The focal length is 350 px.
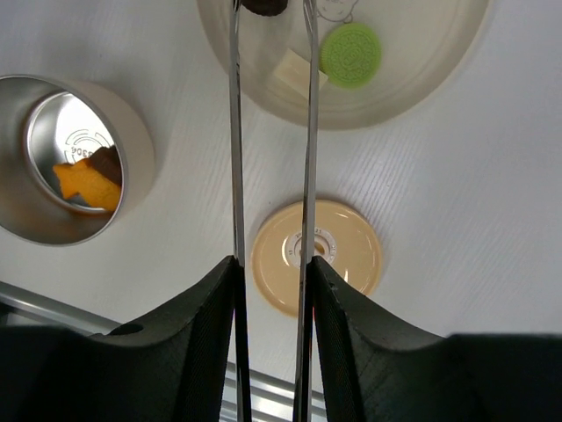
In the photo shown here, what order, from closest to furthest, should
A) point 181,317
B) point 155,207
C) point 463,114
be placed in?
1. point 181,317
2. point 463,114
3. point 155,207

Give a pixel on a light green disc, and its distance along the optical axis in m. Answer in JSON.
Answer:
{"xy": [350, 53], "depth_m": 0.246}

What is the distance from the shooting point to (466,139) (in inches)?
10.78

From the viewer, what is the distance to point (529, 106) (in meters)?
0.27

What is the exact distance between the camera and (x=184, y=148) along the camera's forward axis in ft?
0.93

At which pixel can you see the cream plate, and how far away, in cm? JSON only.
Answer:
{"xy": [421, 79], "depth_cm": 25.1}

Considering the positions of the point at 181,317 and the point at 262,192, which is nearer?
the point at 181,317

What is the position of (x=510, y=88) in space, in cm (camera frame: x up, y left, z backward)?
(9.6, -17.6, -26.1)

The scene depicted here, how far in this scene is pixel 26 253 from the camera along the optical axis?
0.32m

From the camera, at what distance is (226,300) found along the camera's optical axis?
11.5 centimetres

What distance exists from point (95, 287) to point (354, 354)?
0.33 metres

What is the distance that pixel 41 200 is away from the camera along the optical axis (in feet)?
0.91

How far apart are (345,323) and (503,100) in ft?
0.88

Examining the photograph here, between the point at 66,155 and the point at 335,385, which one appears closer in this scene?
the point at 335,385

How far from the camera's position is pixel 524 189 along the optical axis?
28.6cm

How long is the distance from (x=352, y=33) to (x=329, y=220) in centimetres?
14.1

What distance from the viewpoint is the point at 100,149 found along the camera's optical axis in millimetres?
272

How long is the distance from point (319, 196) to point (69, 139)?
0.21 meters

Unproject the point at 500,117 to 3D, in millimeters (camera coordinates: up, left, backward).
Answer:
(76, -173, -268)
